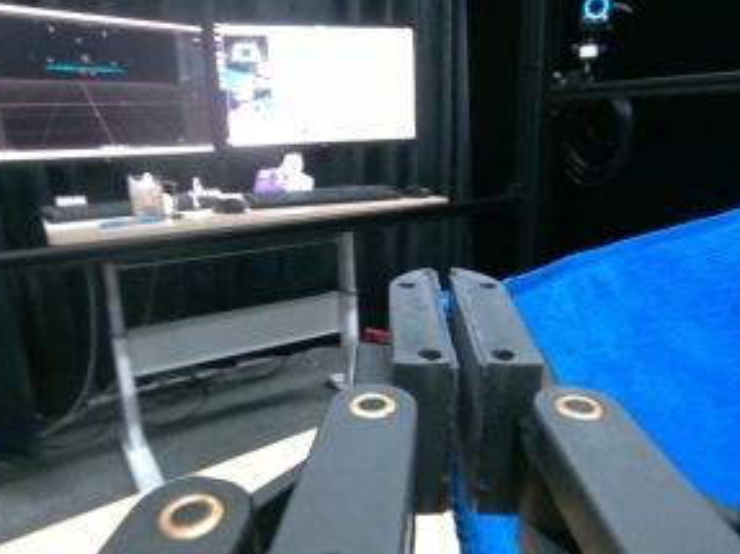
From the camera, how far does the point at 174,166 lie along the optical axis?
5.457 feet

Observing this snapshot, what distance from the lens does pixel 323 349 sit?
2.389 m

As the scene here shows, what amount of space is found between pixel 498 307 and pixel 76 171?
73.62 inches

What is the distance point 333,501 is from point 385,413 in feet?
0.056

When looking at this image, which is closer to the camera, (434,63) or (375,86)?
(375,86)

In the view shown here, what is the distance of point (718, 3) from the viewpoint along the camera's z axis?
3.914 ft

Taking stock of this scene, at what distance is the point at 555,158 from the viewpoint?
5.186 feet

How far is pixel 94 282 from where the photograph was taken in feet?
5.908

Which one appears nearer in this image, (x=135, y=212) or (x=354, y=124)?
(x=135, y=212)

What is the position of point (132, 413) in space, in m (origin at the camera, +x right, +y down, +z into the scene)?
(-0.678, 0.392, 1.612)

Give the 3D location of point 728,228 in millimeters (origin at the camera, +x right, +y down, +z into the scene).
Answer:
(143, -20, 218)

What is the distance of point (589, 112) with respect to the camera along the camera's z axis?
1521 millimetres

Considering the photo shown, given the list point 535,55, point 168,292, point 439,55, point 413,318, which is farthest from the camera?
point 439,55

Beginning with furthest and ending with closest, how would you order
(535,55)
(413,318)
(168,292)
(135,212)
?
(168,292), (535,55), (135,212), (413,318)

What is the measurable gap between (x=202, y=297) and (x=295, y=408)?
0.540m

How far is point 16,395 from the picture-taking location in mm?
1385

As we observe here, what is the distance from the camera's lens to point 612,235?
1.517 m

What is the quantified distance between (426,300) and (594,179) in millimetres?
1576

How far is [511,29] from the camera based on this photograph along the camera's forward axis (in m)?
1.473

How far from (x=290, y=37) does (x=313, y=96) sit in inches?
6.96

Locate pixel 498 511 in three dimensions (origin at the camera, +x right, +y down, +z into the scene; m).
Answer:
(0.019, 0.034, 0.081)

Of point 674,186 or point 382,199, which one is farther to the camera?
point 382,199

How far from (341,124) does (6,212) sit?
1.051 metres
